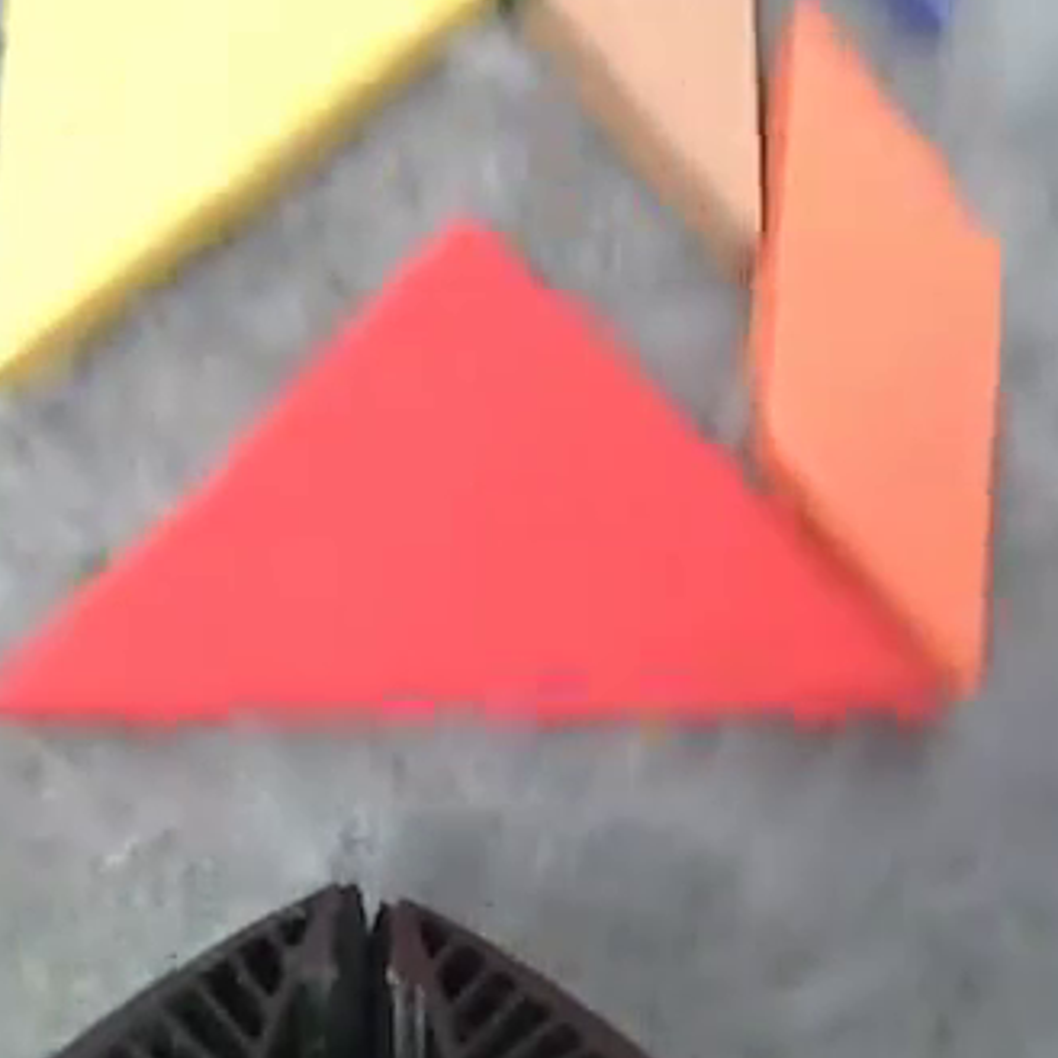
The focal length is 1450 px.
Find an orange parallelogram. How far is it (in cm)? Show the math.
Pixel: (882, 329)
Opposite edges: (750, 341), (998, 348)
Size in the image = sqrt((998 - 750)^2 + (348 - 341)^2) = 248 px
Real size: about 2.6 cm
Distance from the camera = focal length * real size / size in the image = 1450 * 2.6 / 248 = 15.2 cm
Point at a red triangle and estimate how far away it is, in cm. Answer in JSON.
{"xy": [467, 522], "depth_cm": 14.1}
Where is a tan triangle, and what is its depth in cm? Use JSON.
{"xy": [667, 62], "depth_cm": 14.8}
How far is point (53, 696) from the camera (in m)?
0.134
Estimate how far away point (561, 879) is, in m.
0.145
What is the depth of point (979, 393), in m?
0.148
